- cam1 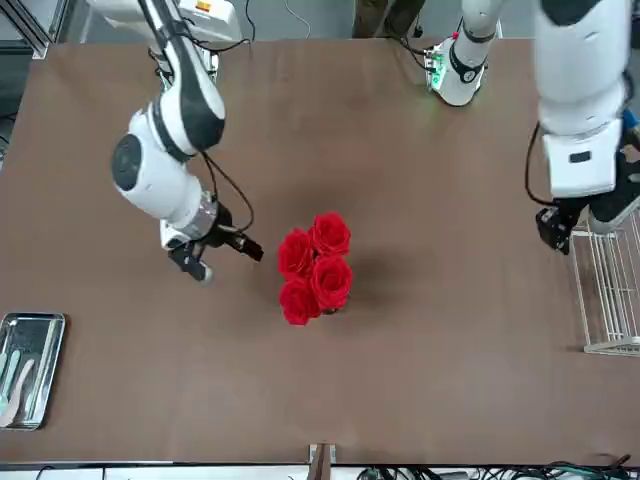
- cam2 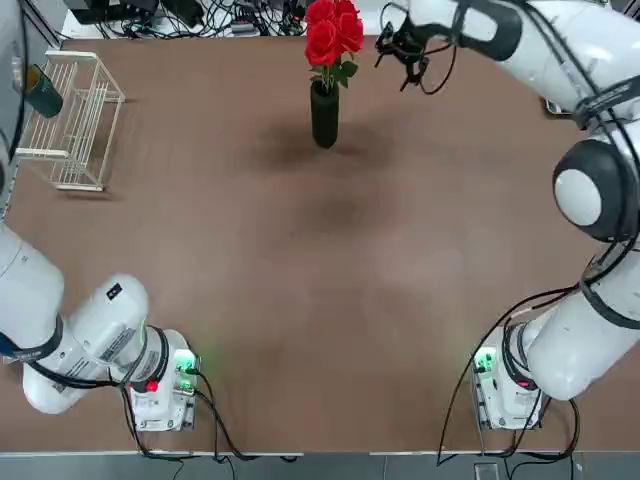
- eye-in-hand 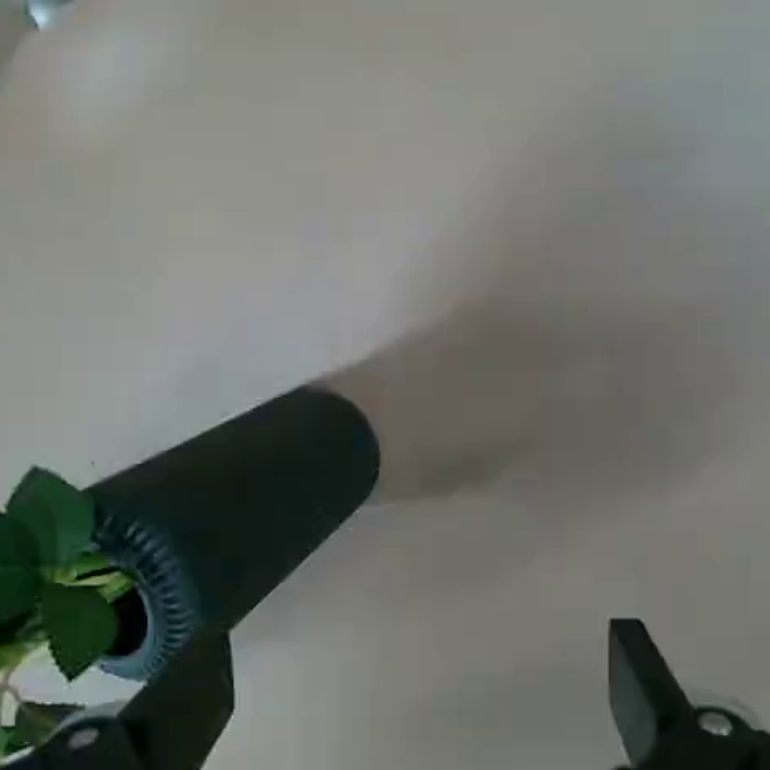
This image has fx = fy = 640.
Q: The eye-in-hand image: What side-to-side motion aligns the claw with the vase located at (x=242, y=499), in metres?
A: left by 0.09
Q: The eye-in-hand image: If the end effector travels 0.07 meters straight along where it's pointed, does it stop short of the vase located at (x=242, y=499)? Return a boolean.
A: true
